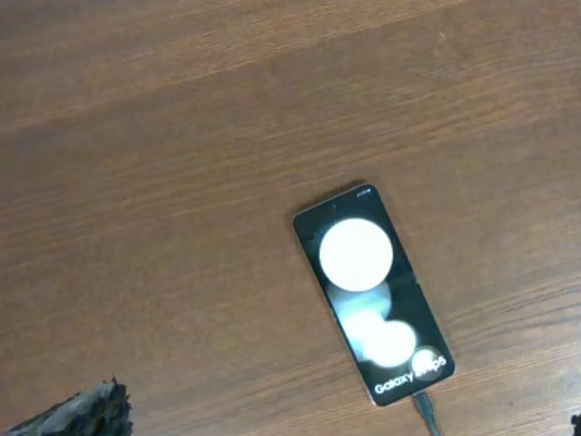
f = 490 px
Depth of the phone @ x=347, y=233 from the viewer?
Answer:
37.7 cm.
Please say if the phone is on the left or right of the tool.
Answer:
Left.
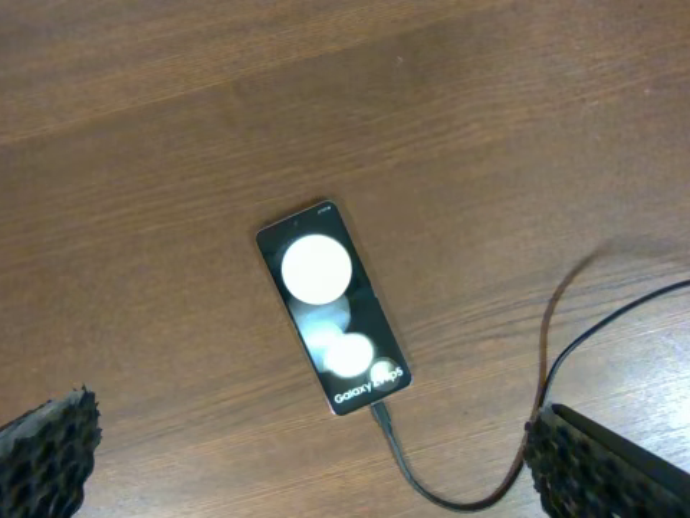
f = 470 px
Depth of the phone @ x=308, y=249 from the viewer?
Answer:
37.8 cm.
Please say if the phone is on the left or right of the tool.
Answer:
Left.
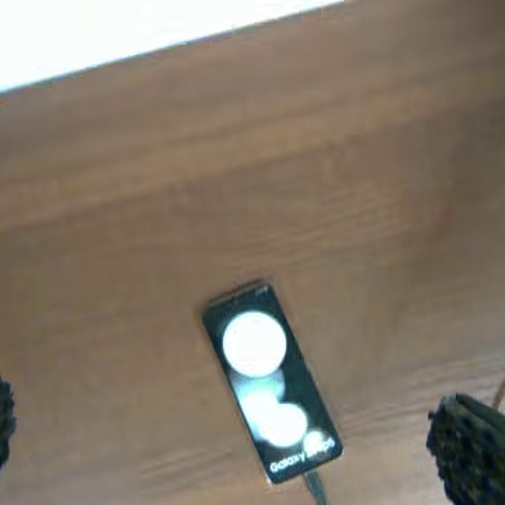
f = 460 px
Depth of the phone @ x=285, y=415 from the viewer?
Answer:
40.2 cm.
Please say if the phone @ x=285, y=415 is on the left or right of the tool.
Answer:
Right.
